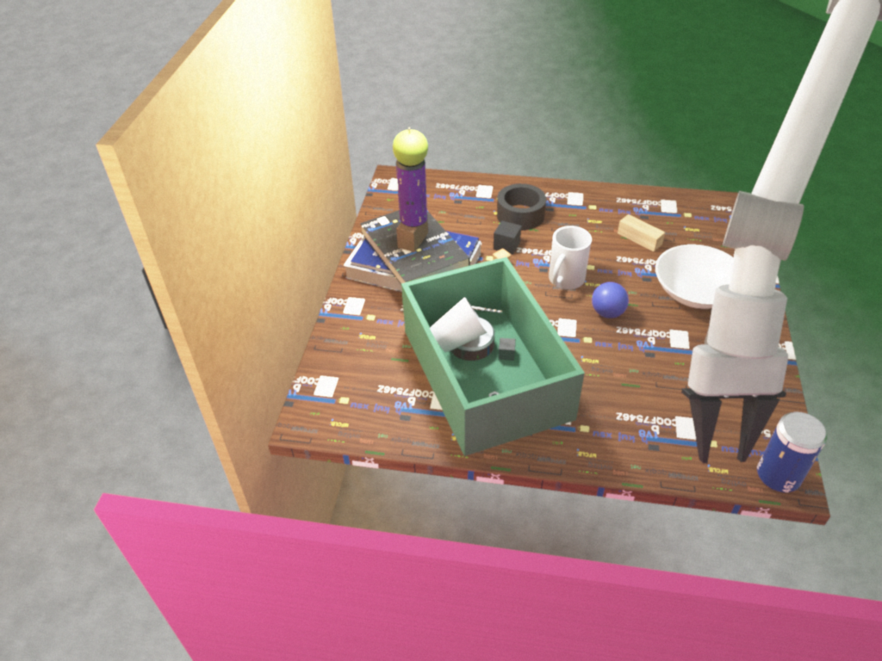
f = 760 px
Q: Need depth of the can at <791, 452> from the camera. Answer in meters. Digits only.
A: 1.09
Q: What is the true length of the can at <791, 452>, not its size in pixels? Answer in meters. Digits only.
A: 0.13
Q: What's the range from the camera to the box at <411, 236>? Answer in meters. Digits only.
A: 1.44
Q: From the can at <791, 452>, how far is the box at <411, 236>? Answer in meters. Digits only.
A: 0.75
